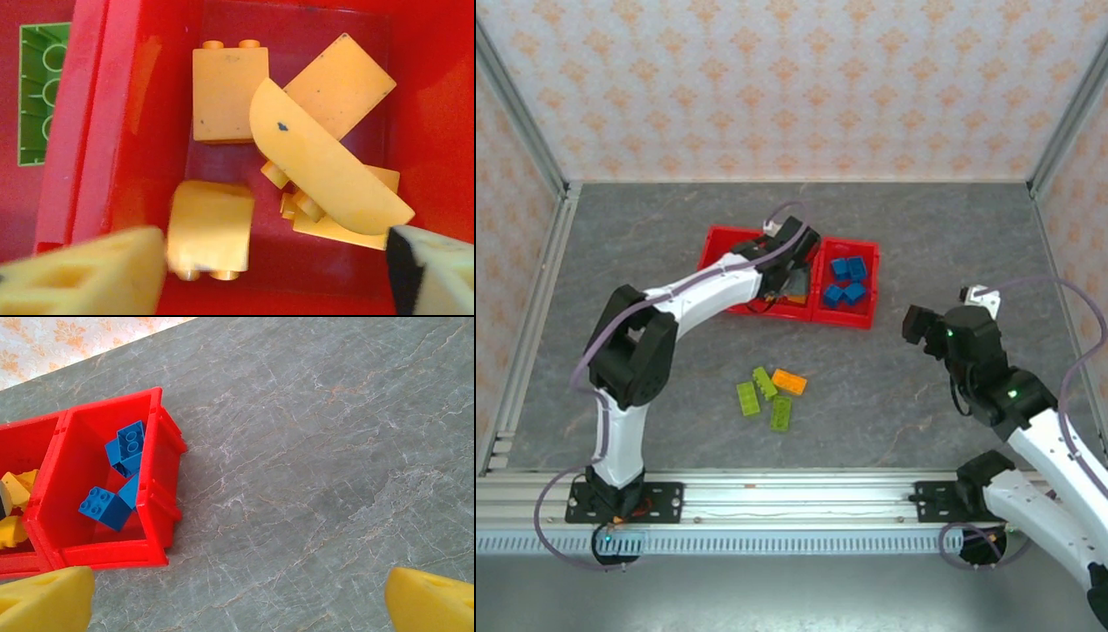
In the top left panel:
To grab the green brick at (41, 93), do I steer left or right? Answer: left
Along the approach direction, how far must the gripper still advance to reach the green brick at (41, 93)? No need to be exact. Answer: approx. 3 inches
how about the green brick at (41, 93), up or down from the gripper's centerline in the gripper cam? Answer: up
